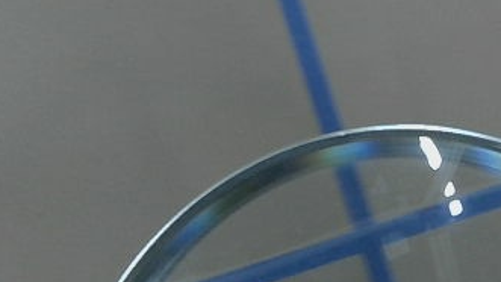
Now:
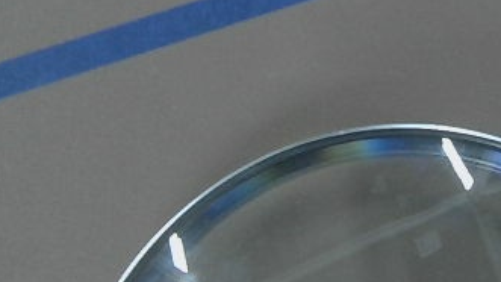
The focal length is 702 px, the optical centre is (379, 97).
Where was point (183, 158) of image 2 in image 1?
out of view
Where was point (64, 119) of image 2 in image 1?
out of view
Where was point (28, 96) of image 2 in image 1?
out of view
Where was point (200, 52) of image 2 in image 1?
out of view
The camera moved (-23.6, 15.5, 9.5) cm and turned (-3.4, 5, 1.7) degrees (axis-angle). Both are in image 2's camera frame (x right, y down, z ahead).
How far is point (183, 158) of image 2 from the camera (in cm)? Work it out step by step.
Same point in image 1: out of view, so can't triangulate
Depth by eye ≈ 20.1 cm
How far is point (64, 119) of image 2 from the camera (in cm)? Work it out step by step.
Same point in image 1: out of view, so can't triangulate
Depth by eye ≈ 20.0 cm
